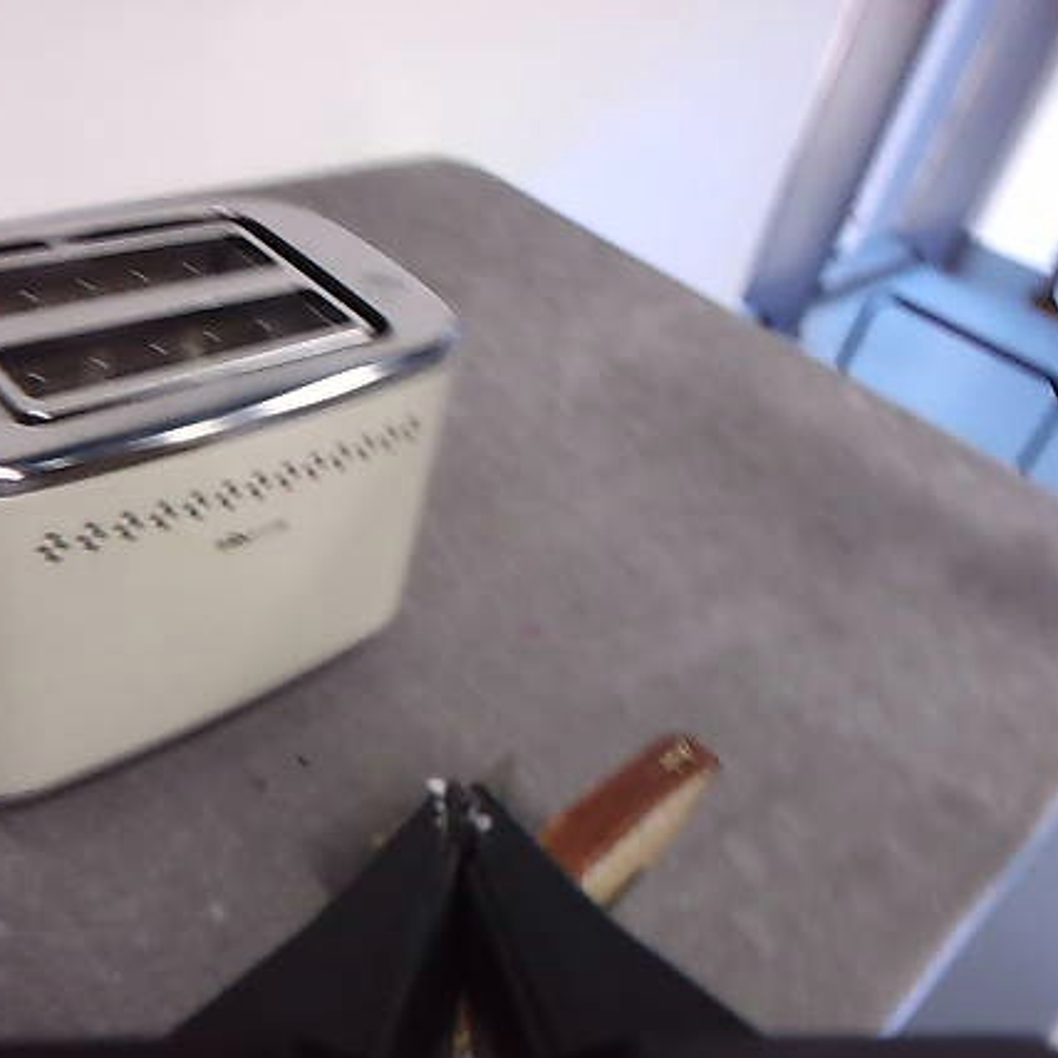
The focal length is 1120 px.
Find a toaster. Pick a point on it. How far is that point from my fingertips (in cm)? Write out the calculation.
Where the fingertips would meet: pixel (459, 823), depth ≈ 13.3 cm
Toaster: pixel (107, 457), depth ≈ 36.8 cm
Forward = object depth - fingertip depth = 36.8 - 13.3 = 23.5 cm
Right of the fingertips ≈ -11.5 cm
Down from the fingertips ≈ -7.2 cm
Straight-line distance = √(forward² + right² + down²) = √(23.5² + (-11.5)² + (-7.2)²) = 27.1 cm
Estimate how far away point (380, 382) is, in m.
0.442
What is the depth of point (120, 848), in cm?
46.4
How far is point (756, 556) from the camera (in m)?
0.712
